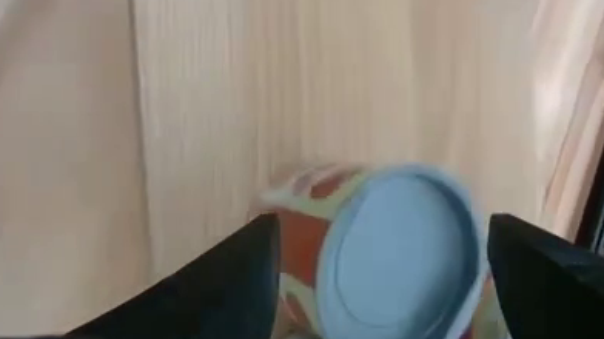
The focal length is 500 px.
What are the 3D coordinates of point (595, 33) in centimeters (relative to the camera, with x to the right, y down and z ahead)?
(32.2, -14.9, 51.4)

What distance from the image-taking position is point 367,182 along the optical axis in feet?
0.493

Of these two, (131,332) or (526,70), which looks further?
(526,70)

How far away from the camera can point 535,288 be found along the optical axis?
84 millimetres

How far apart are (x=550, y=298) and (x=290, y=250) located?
0.090 m

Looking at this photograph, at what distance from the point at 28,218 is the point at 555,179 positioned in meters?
0.459

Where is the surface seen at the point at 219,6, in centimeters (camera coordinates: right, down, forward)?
(-2.9, -5.9, 18.1)

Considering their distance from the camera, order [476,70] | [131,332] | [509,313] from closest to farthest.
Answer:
[131,332] < [509,313] < [476,70]

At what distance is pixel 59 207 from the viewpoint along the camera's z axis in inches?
11.69

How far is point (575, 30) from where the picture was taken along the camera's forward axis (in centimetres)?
49.7

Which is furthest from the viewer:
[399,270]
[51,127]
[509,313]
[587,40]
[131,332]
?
[587,40]

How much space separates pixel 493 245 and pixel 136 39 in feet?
0.428

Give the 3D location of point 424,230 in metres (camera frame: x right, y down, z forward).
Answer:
(0.041, 0.020, 0.163)

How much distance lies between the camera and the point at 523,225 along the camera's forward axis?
9.7cm

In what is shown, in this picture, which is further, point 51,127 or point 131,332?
point 51,127

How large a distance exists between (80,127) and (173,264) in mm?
156

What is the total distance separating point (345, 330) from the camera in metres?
0.150

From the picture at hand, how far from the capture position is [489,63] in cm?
24.0

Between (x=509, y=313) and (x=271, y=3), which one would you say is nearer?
(x=509, y=313)

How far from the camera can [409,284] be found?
0.532ft

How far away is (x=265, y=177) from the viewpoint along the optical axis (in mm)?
192

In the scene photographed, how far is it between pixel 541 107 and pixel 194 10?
0.409 m

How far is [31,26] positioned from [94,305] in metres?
0.163
